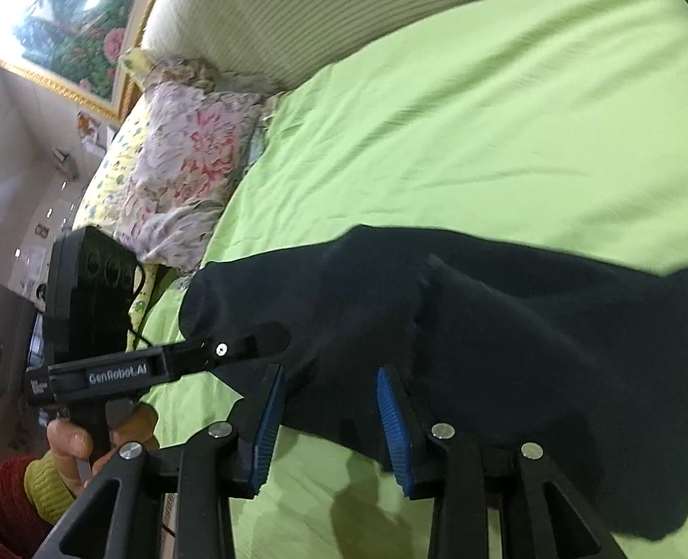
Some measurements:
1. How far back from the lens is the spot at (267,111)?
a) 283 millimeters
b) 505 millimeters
b)
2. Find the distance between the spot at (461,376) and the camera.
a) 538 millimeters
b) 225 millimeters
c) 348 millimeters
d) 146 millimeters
d)
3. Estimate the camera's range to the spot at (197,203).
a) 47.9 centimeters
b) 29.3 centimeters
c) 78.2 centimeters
a)
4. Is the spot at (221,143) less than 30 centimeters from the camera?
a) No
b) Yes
a)
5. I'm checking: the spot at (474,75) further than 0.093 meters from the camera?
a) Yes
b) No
a)
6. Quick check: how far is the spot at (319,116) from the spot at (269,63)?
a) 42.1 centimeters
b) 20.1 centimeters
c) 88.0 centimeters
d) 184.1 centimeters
b)
